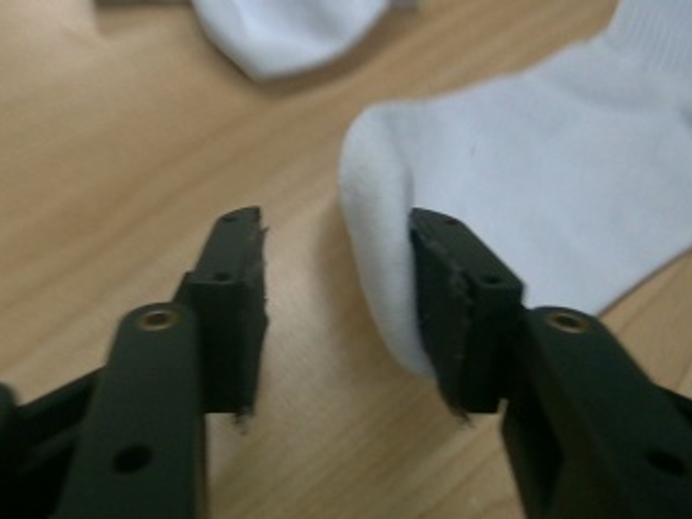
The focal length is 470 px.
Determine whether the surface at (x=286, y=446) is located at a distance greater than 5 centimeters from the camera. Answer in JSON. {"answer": true}
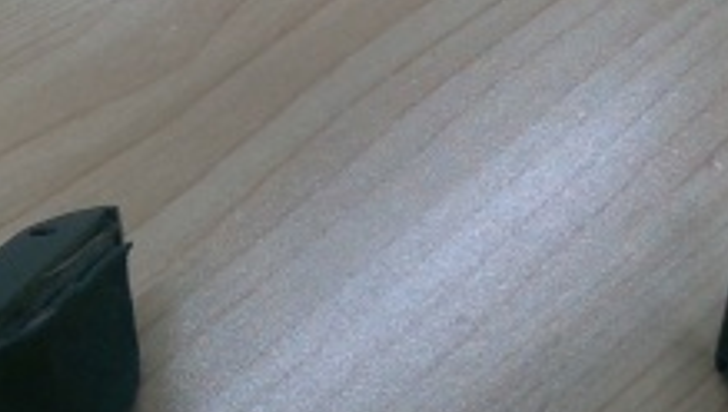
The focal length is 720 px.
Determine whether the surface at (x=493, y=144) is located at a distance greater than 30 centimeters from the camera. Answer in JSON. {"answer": false}
